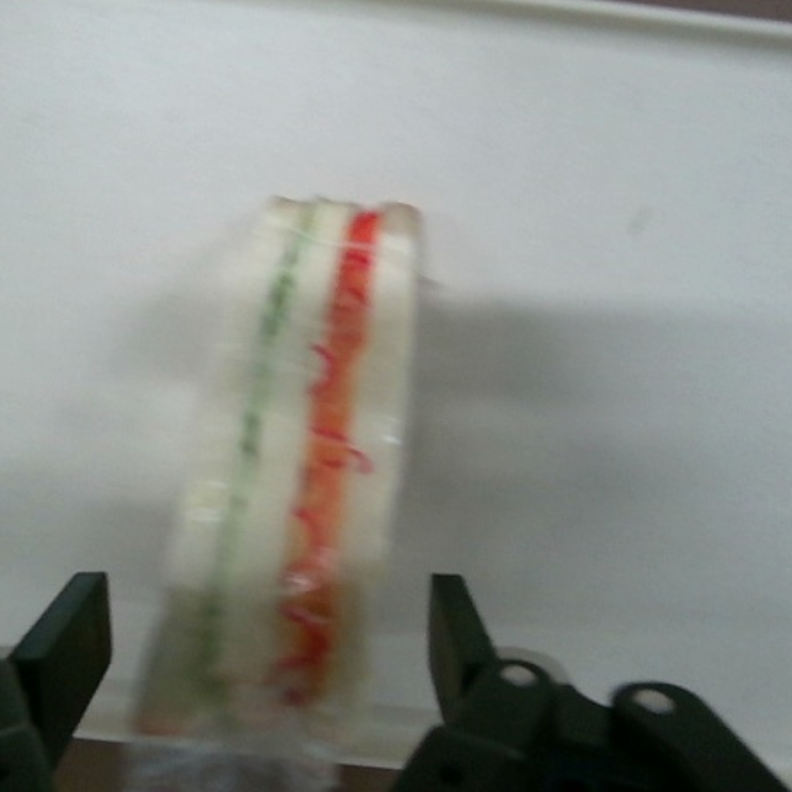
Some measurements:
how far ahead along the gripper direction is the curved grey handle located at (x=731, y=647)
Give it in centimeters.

No curved grey handle in view

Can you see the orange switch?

No

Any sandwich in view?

Yes

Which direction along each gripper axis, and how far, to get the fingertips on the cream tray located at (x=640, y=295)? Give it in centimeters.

Right by 11.5 cm, up by 6.7 cm and forward by 7.0 cm

